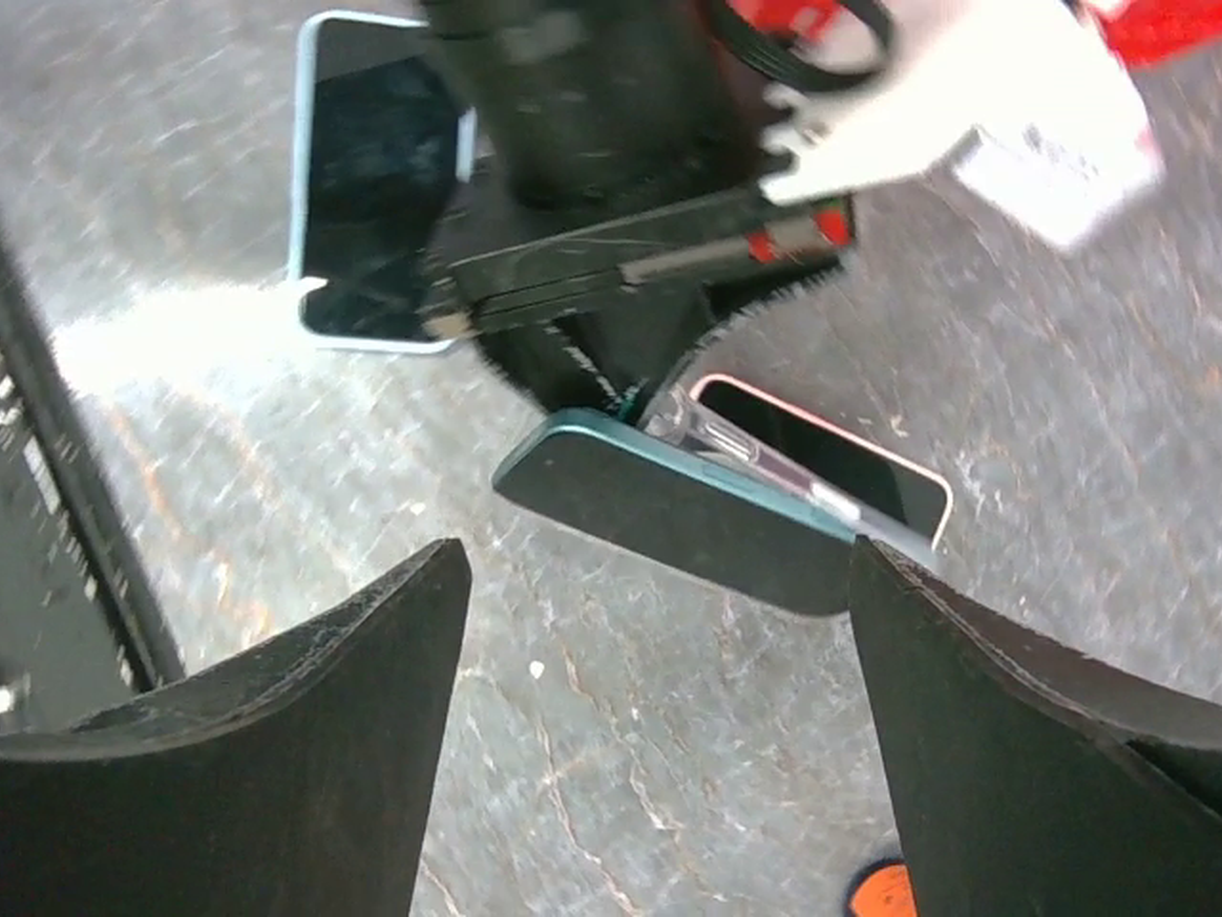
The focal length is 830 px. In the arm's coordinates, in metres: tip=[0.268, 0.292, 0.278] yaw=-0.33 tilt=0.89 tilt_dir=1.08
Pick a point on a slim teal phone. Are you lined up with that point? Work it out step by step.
Slim teal phone: at (596, 476)
Spot straight below the gripper: (588, 513)
Offset right in the image ≈ 0.001 m
Offset up in the image ≈ 0.012 m
Image right, in the arm's axes = (cos(yaw), sin(yaw)) = (cos(-0.33), sin(-0.33)) = (0.946, -0.324)
Image up, in the arm's axes = (-sin(yaw), cos(yaw)) = (0.324, 0.946)
Move = offset right × image right + offset up × image up = 0.001 × (0.946, -0.324) + 0.012 × (0.324, 0.946) = (0.005, 0.011) m
Goal = tip + move = (0.268, 0.292) + (0.005, 0.011) = (0.273, 0.303) m
Length of the move = √(0.005² + 0.011²) = 0.012 m
Lined up (within 0.02 m)? 0.012 < 0.02, so yes
